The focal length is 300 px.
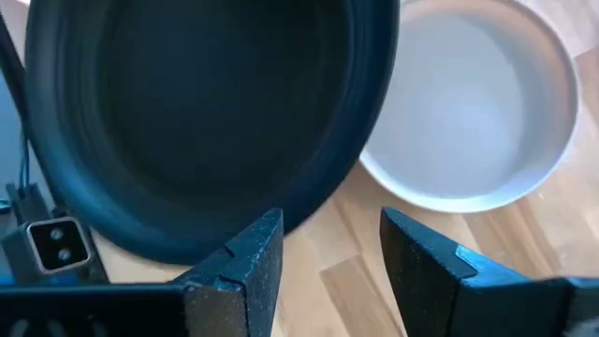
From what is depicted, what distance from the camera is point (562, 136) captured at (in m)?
0.24

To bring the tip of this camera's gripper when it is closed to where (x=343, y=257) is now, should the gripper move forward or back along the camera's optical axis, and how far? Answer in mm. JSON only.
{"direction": "forward", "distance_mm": 155}

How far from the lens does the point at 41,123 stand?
18.7 centimetres

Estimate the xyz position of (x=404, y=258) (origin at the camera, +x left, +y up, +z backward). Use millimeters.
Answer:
(-28, -25, -85)

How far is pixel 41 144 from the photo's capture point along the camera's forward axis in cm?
18.6

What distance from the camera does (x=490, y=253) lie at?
0.834ft

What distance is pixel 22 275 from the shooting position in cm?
23.0

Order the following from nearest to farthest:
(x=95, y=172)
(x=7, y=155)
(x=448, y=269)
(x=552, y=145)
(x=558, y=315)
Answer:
(x=558, y=315) → (x=448, y=269) → (x=95, y=172) → (x=552, y=145) → (x=7, y=155)

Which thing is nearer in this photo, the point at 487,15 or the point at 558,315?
the point at 558,315

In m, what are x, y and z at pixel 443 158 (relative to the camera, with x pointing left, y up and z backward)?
(-0.119, 0.009, -0.260)

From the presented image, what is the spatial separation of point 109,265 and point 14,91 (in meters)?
0.20

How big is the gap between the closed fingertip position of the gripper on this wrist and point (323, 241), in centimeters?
16.4

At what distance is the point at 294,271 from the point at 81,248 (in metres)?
0.19

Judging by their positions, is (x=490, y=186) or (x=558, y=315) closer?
(x=558, y=315)

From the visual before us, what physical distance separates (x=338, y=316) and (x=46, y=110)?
0.26 metres

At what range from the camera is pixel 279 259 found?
0.309 ft

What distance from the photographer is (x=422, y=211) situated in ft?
0.85

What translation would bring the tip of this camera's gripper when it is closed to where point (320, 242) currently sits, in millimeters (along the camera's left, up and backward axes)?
(-3, -47, -157)

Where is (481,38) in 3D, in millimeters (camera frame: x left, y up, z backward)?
(-154, 114, -263)

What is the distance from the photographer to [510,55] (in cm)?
25.9

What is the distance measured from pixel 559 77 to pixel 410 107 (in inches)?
4.73

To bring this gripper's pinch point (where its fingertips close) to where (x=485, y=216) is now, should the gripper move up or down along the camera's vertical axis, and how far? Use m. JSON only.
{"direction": "down", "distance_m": 0.022}

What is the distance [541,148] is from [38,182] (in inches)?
17.61

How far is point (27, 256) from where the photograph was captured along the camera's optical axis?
0.755 ft

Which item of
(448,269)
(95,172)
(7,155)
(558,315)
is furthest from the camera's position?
(7,155)

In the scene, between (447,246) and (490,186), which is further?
(490,186)

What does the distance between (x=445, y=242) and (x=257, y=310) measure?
4.9cm
